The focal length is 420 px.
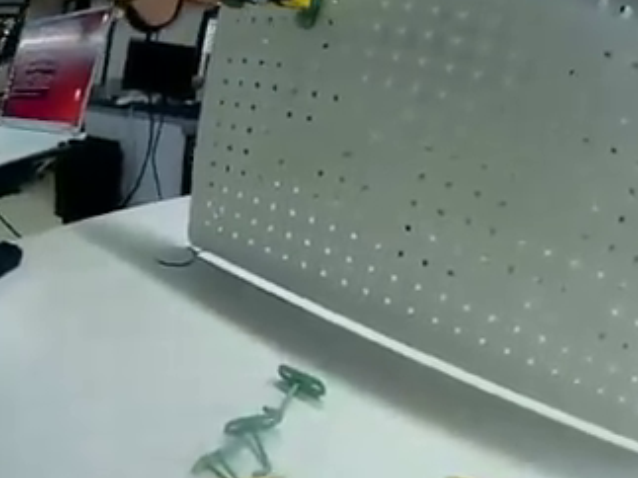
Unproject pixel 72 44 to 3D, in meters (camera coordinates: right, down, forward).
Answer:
(-0.484, -0.388, 0.646)

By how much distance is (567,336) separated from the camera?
1.045 feet

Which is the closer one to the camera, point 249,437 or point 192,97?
point 249,437

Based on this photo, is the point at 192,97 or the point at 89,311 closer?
the point at 89,311

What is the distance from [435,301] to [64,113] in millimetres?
714

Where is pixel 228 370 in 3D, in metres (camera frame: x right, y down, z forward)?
(-0.081, 0.113, 0.346)

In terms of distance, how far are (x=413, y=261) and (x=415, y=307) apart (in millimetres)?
46

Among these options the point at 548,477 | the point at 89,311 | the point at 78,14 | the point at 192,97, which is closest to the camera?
the point at 548,477

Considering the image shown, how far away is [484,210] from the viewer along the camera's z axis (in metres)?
0.342

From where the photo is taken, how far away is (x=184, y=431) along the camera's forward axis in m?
0.270

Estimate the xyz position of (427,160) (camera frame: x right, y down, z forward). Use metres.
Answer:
(0.096, -0.071, 0.361)

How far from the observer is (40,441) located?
0.224 meters

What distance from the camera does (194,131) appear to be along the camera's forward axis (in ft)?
7.324

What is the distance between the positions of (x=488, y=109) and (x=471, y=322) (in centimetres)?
19.6

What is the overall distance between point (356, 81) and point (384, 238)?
0.507ft

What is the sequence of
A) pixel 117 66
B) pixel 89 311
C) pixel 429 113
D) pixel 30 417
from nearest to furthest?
1. pixel 30 417
2. pixel 429 113
3. pixel 89 311
4. pixel 117 66

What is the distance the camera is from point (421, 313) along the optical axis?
0.395 meters

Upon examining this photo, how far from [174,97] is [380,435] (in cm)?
303.3

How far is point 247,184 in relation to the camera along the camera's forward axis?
1.572ft

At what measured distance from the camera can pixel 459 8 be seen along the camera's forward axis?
313 millimetres

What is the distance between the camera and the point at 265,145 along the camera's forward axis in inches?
17.87

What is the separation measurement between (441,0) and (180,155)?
2141 mm
